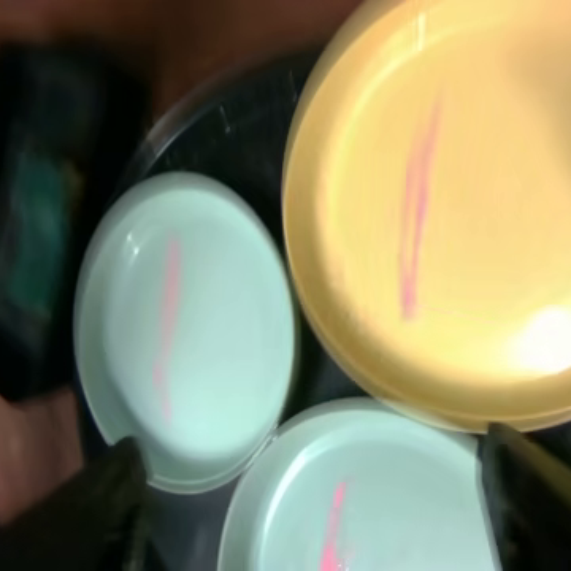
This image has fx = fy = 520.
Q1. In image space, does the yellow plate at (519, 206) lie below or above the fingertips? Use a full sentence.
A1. In the photo, the yellow plate at (519, 206) is above the fingertips.

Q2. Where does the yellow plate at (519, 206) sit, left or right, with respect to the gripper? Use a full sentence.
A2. In this image, the yellow plate at (519, 206) sits on the gripper's right.

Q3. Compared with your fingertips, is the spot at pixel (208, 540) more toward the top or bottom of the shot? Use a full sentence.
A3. The spot at pixel (208, 540) is nearer the bottom of the shot than the fingertips.

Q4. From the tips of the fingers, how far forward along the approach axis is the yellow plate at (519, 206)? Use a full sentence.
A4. Along where the gripper points, the separation between its tips and the yellow plate at (519, 206) is 5.3 inches.

